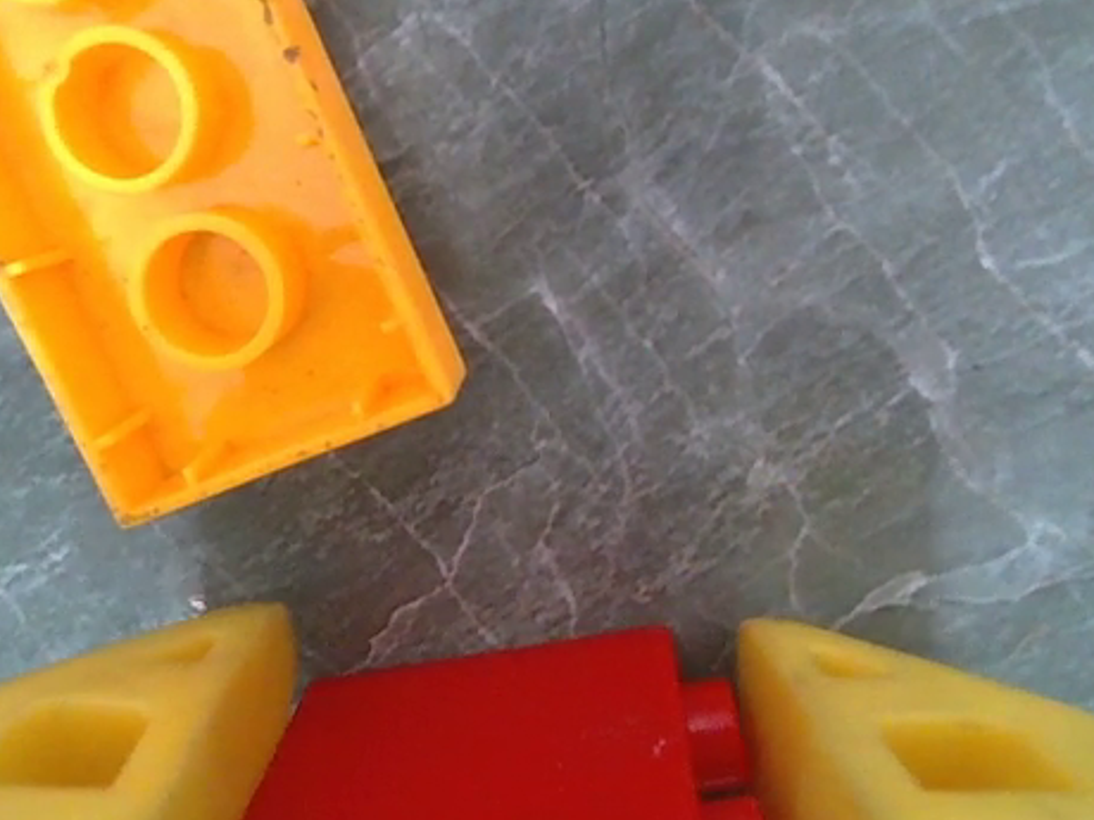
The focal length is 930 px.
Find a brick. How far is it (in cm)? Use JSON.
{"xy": [464, 792], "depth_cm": 7.3}
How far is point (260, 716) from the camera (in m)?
0.078
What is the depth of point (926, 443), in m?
0.086
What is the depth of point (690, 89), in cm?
8.1
